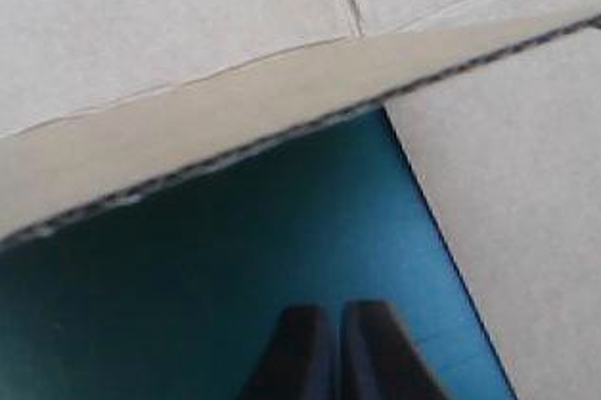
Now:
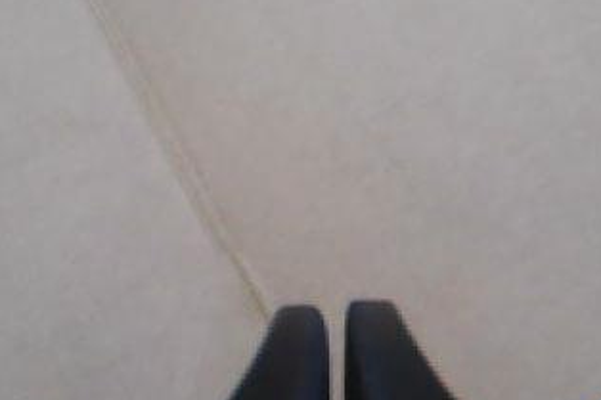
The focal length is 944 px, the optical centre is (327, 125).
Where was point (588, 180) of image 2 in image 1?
out of view
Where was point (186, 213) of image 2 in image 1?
out of view
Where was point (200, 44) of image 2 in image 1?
out of view
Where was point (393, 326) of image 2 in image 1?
on the gripper
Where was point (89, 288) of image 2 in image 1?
out of view
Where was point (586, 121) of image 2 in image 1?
out of view
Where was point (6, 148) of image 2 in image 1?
out of view
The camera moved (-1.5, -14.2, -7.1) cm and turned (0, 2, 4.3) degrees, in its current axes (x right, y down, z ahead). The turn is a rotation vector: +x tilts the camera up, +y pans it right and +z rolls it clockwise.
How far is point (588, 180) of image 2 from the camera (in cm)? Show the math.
In image 1: out of view, so can't triangulate
Depth by eye ≈ 29.8 cm
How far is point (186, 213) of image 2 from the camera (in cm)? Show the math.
In image 1: out of view, so can't triangulate
Depth by eye ≈ 29.5 cm
